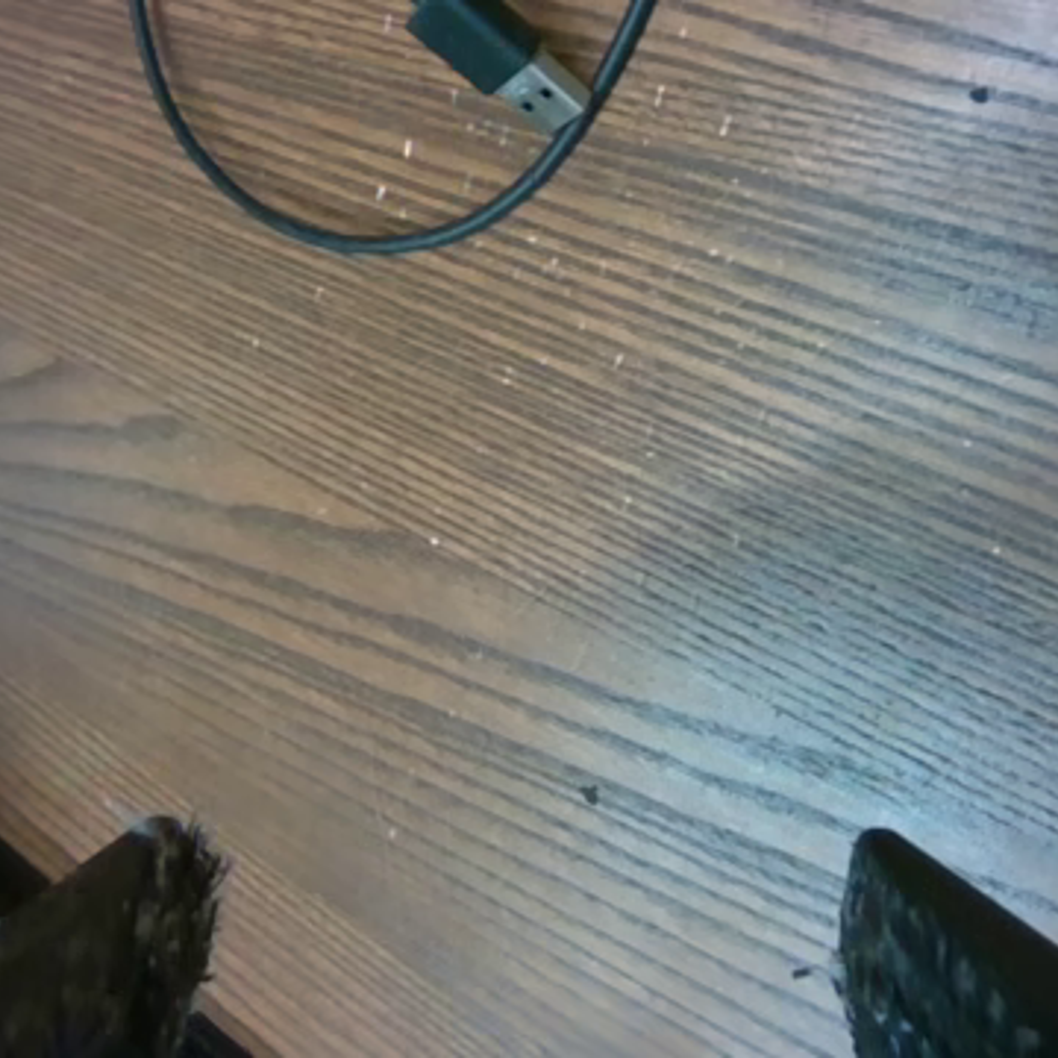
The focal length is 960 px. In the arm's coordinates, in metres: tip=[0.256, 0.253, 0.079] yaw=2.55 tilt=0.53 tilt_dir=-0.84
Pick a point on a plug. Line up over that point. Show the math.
Plug: pixel (542, 92)
Spot straight below the gripper: (792, 590)
Error right in the image ≈ -0.046 m
Error up in the image ≈ 0.083 m
Image right, in the arm's axes = (cos(yaw), sin(yaw)) = (cos(2.55), sin(2.55)) = (-0.830, 0.558)
Image up, in the arm's axes = (-sin(yaw), cos(yaw)) = (-0.558, -0.830)
Move = error right × image right + error up × image up = -0.046 × (-0.830, 0.558) + 0.083 × (-0.558, -0.830) = (-0.008, -0.095) m
New position = tip + move = (0.256, 0.253) + (-0.008, -0.095) = (0.248, 0.158) m
Distance to move = √((-0.008)² + (-0.095)²) = 0.095 m
Lined up before moving (within 0.02 m)? 0.095 ≥ 0.02, so no
